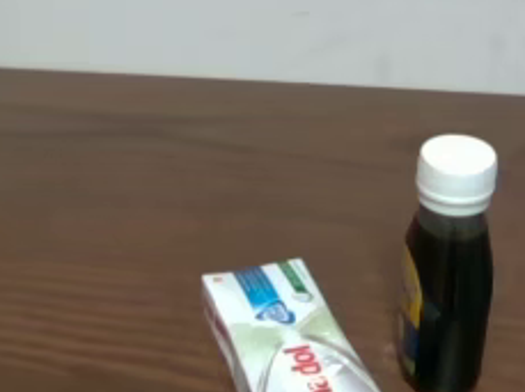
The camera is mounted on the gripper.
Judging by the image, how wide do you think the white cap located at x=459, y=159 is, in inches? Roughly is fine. 1 inch.
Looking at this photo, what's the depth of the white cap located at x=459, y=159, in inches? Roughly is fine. 11 inches.
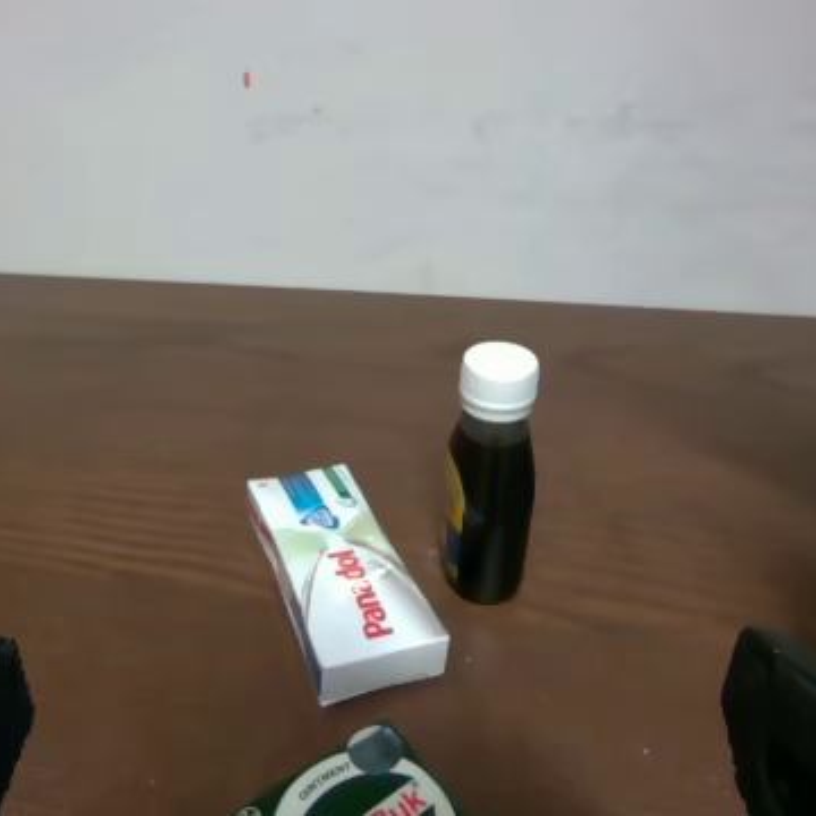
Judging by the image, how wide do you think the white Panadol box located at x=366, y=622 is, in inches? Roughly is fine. 2 inches.
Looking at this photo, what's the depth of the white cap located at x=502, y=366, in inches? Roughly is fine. 11 inches.
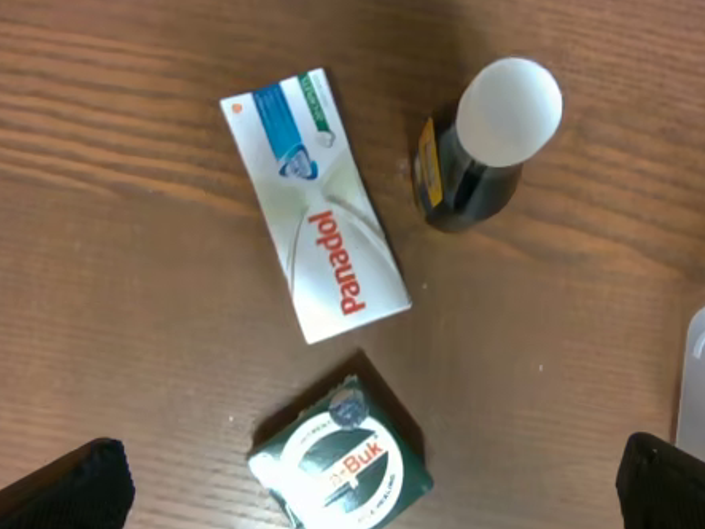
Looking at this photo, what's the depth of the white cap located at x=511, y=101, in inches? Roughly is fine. 6 inches.
